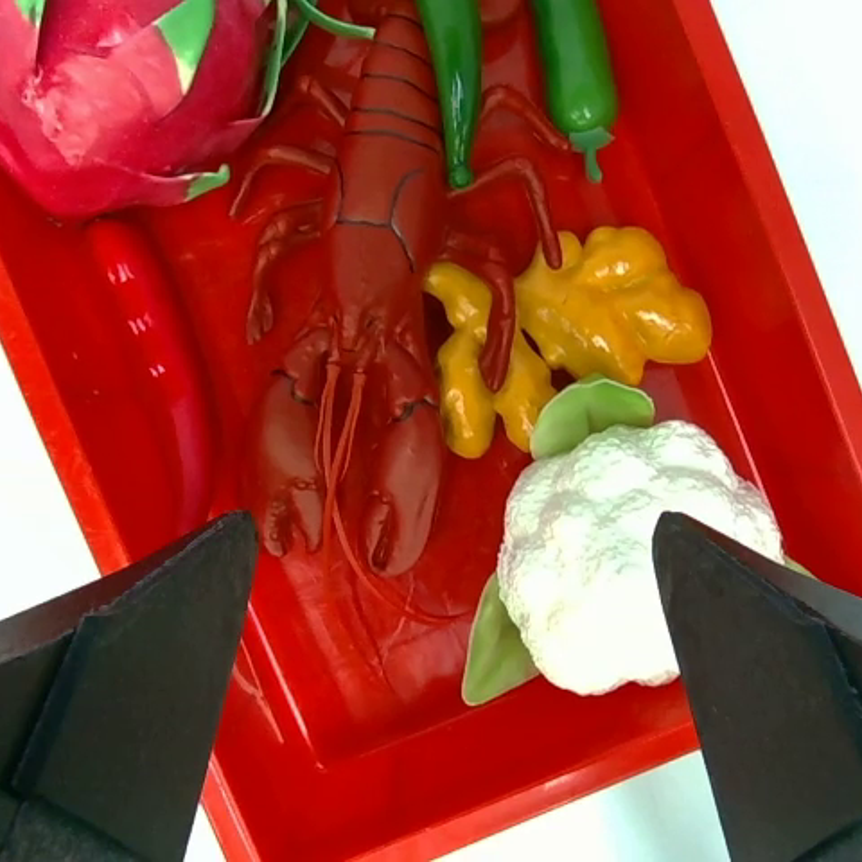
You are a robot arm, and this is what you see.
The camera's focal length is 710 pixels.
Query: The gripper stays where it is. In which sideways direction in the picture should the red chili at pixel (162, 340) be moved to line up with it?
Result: Right.
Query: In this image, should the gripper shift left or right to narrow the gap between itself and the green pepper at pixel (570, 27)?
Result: Right.
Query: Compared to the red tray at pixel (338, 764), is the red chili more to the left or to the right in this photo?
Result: Left.
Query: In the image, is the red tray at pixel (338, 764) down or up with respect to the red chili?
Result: Down.
